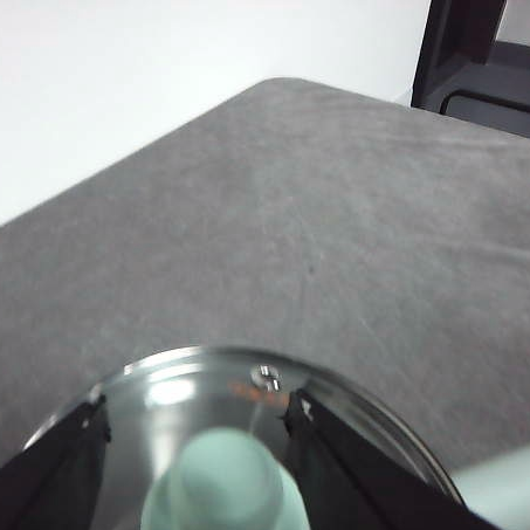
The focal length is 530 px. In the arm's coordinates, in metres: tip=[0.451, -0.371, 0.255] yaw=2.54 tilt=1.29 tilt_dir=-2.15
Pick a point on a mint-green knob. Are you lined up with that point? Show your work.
Mint-green knob: pixel (227, 496)
Going straight down, the gripper lands at: (211, 479)
Offset right in the image: about 0.004 m
Offset up in the image: about -0.004 m
Image right, in the arm's axes = (cos(yaw), sin(yaw)) = (cos(2.54), sin(2.54)) = (-0.824, 0.566)
Image up, in the arm's axes = (-sin(yaw), cos(yaw)) = (-0.566, -0.824)
Move = offset right * image right + offset up * image up = 0.004 * (-0.824, 0.566) + (-0.004) * (-0.566, -0.824) = (-0.001, 0.006) m
Target = tip + move = (0.451, -0.371) + (-0.001, 0.006) = (0.450, -0.365) m
Distance to move = sqrt((-0.001)^2 + 0.006^2) = 0.006 m
Lined up (within 0.02 m)? 0.006 < 0.02, so yes
